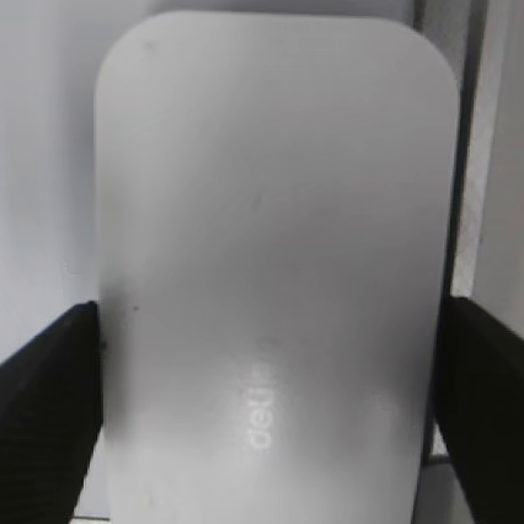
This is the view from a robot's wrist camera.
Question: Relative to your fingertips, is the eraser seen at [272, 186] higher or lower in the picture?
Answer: higher

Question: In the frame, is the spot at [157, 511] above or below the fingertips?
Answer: below

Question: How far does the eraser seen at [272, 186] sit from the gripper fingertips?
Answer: ~3.5 cm

